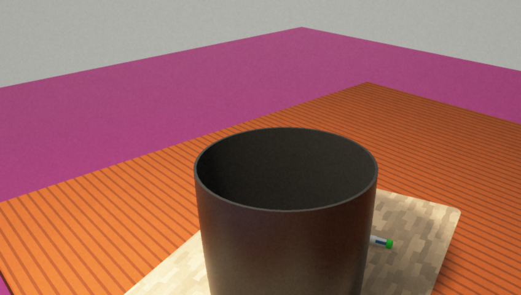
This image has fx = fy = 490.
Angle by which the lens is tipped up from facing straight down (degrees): 65 degrees
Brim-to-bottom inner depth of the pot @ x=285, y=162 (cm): 18.1 centimeters
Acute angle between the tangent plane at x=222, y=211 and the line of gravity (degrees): 1 degree
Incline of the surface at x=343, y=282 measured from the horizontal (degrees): 87 degrees
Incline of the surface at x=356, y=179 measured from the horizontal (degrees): 89 degrees
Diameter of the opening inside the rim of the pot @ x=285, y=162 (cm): 22.0 centimeters
